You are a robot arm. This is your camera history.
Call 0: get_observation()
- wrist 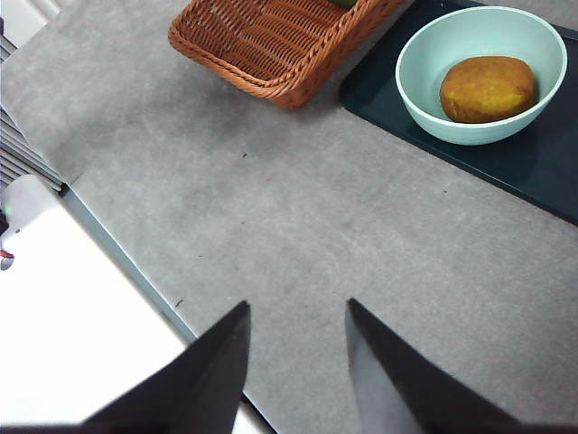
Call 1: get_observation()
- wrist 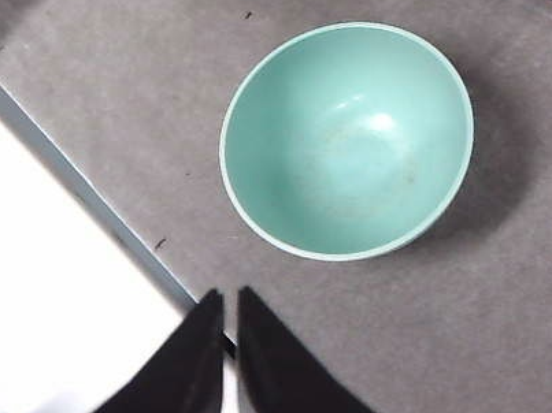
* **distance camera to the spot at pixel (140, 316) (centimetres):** 35.7
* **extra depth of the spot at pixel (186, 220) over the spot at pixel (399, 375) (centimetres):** 5.8
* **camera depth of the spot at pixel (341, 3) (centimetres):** 37.3
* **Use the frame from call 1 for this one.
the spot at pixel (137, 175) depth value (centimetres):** 38.5
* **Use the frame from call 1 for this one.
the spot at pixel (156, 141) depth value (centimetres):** 38.8
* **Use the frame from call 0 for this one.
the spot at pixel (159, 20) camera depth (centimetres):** 56.1
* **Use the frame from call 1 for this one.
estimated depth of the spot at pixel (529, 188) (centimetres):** 31.3
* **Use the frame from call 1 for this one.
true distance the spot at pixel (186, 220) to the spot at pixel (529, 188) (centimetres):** 18.4
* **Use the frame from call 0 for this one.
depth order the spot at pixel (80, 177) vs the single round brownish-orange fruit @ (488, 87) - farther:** spot at pixel (80, 177)
